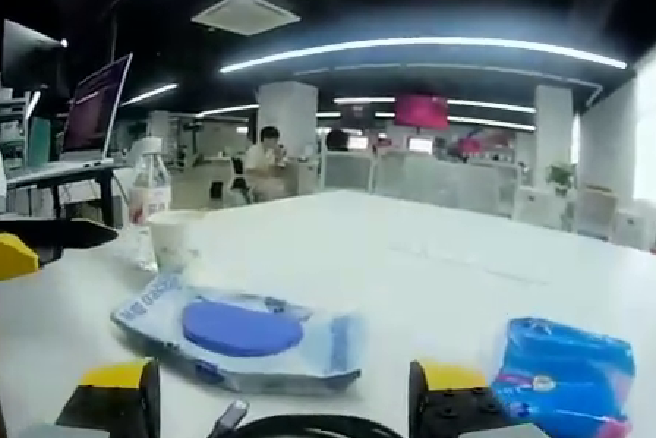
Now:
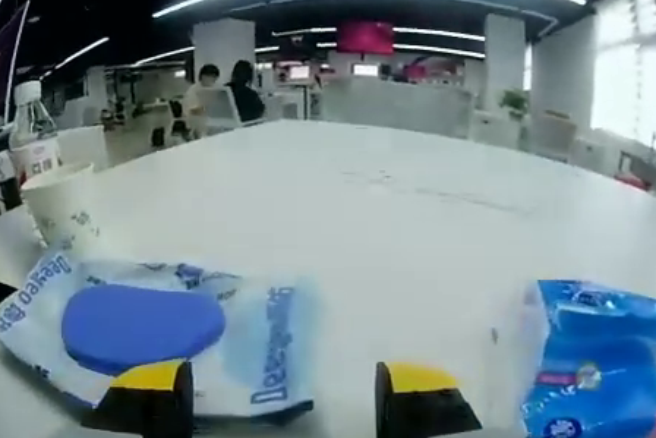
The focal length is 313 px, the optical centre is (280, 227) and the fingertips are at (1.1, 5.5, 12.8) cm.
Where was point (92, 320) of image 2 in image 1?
[206, 321]
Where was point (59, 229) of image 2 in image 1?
[175, 257]
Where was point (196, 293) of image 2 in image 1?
[282, 316]
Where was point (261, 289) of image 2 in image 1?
[328, 316]
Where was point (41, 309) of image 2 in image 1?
[161, 310]
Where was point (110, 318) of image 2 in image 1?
[221, 321]
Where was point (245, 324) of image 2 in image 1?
[316, 335]
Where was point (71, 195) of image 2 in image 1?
[188, 234]
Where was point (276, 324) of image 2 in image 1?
[337, 336]
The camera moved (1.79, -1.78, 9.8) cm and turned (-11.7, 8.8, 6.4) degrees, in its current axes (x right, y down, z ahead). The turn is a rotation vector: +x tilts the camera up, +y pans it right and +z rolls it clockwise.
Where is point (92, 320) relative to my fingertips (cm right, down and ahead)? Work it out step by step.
In image 1: (206, 321)
Lens distortion: too large to triangulate
Depth ≈ 15.6 cm
Right of the camera ≈ -11.2 cm
Down from the camera ≈ 5.6 cm
Offset = (right, down, depth) − fingertips = (-11.2, 5.6, 15.6) − (1.1, 5.5, 12.8) = (-12.3, 0.1, 2.8) cm
Between the fingers? no
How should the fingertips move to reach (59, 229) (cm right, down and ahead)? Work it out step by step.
In image 1: (175, 257)
Lens distortion: too large to triangulate
Depth ≈ 21.0 cm
Right of the camera ≈ -18.2 cm
Down from the camera ≈ 0.2 cm
Offset = (right, down, depth) − fingertips = (-18.2, 0.2, 21.0) − (1.1, 5.5, 12.8) = (-19.3, -5.3, 8.2) cm
Between the fingers? no
